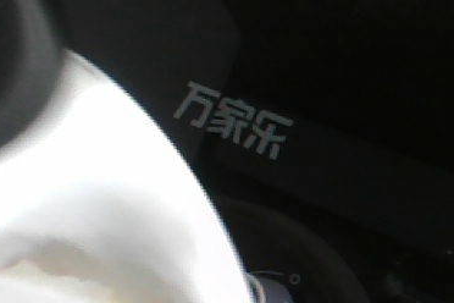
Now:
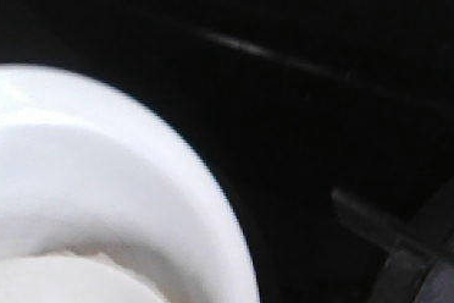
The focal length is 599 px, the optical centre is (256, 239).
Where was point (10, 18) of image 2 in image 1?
out of view
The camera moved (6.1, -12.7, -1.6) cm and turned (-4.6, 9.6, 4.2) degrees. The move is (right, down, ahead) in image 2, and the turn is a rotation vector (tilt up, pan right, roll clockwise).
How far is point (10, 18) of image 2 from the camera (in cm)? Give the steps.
Match in image 1: out of view, so can't triangulate
Depth by eye ≈ 23.0 cm
